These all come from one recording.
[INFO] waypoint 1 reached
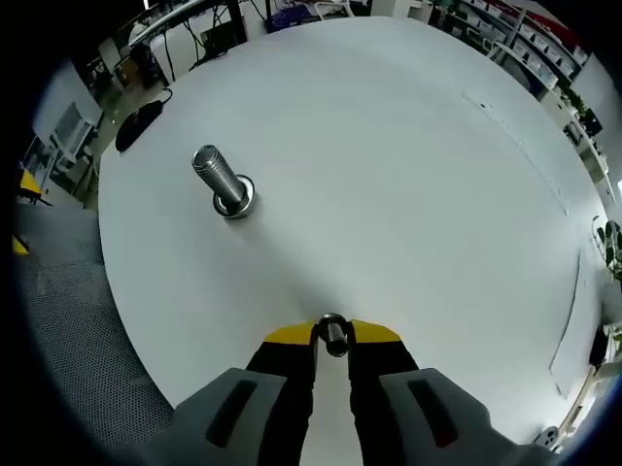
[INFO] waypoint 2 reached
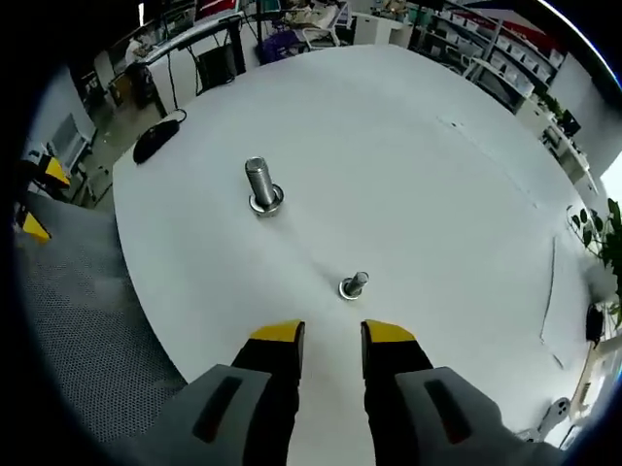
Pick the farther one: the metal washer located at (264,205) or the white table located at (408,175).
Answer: The white table.
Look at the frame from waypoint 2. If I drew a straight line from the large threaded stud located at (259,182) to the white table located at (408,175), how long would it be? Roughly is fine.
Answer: 7 inches.
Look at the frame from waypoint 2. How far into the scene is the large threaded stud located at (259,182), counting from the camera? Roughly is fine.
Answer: 7 inches.
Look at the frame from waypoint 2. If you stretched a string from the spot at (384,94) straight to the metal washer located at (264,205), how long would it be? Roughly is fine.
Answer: 14 inches.
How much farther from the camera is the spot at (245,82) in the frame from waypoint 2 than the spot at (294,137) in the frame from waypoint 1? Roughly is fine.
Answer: 7 inches.
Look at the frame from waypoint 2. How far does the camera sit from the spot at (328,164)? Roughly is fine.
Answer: 10 inches.
